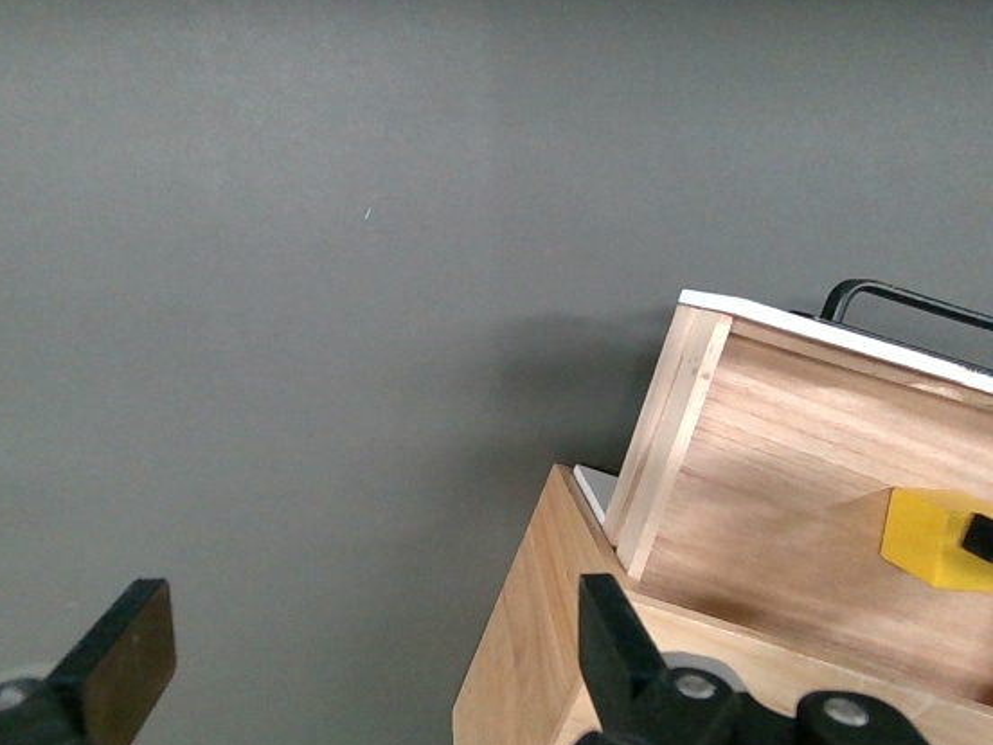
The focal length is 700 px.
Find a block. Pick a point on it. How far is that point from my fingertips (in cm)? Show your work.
Where the fingertips would meet: pixel (379, 622), depth ≈ 16.4 cm
Block: pixel (929, 538), depth ≈ 42.6 cm
Forward = object depth - fingertip depth = 42.6 - 16.4 = 26.2 cm
Right of the fingertips ≈ 32.3 cm
Down from the fingertips ≈ 4.9 cm
Distance = √(forward² + right² + down²) = √(26.2² + 32.3² + 4.9²) = 41.9 cm
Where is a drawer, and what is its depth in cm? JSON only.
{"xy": [760, 461], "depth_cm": 45.4}
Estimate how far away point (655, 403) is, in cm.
43.6
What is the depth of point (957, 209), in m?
0.54
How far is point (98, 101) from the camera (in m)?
0.53
